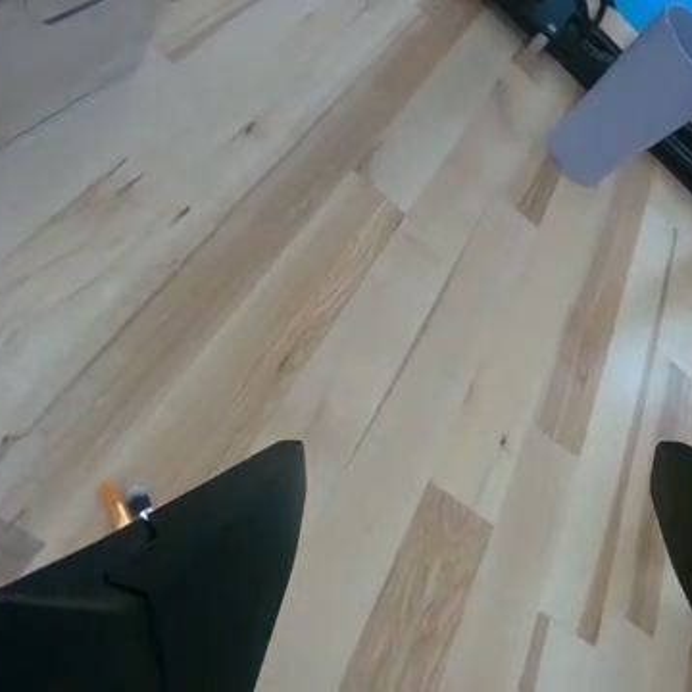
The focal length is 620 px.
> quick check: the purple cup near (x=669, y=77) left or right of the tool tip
right
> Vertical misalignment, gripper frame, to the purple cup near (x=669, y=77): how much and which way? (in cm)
8.8 cm up
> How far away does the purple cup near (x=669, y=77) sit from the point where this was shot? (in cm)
43.3 cm
